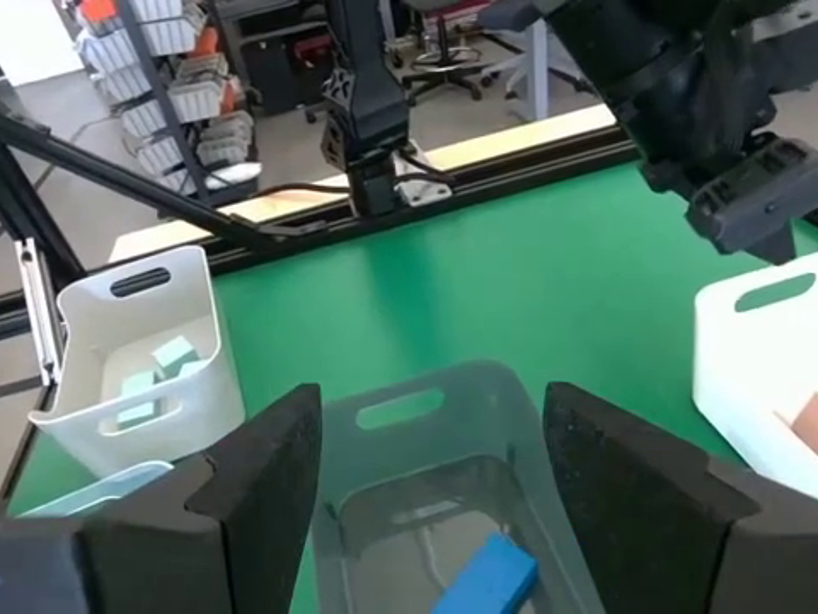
The Euclidean distance from the gripper fingertips to the blue block at pixel (495, 582) is 220 mm.
